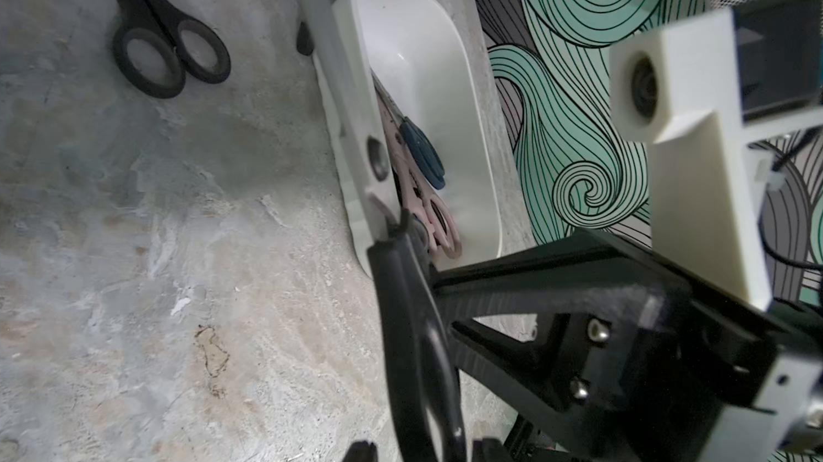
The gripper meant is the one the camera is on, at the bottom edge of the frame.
Input: Along the approach axis only, how far from the fingertips to the storage box seen at (418, 27), in cm? Tell me briefly.
Output: 34.1 cm along the approach axis.
Input: Could you work out how far sideways the hand needs to shift to line up with the storage box seen at (418, 27), in cm? Answer in a sentence.
Output: That's 0.6 cm left.
